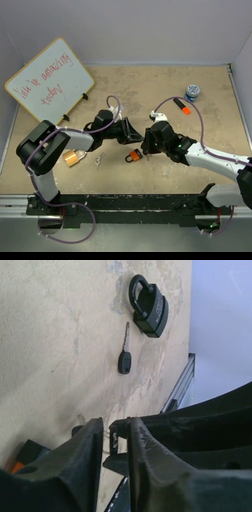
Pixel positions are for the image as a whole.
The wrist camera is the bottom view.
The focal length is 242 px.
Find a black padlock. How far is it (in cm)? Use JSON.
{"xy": [149, 306], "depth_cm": 29.8}
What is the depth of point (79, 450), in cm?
9.0
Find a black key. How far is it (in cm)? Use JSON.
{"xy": [125, 359], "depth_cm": 29.3}
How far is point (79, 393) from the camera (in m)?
0.227
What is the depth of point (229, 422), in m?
0.163
